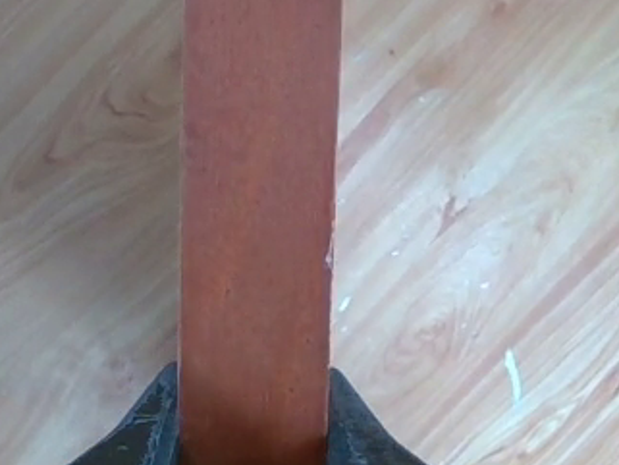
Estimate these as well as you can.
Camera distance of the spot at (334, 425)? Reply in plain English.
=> The image puts the spot at (334, 425) at a depth of 11.1 cm.
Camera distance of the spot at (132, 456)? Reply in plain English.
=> The image puts the spot at (132, 456) at a depth of 9.6 cm.
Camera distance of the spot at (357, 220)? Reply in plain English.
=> The image puts the spot at (357, 220) at a depth of 44.8 cm.
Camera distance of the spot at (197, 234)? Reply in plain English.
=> The image puts the spot at (197, 234) at a depth of 10.6 cm.
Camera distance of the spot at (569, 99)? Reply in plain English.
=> The image puts the spot at (569, 99) at a depth of 46.7 cm.
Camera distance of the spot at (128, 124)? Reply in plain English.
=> The image puts the spot at (128, 124) at a depth of 42.2 cm.
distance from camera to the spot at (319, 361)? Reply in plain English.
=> The distance from the camera to the spot at (319, 361) is 10.9 cm.
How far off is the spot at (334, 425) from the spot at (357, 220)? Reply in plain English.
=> In the real scene, the spot at (357, 220) and the spot at (334, 425) are separated by 33.9 cm, point to point.
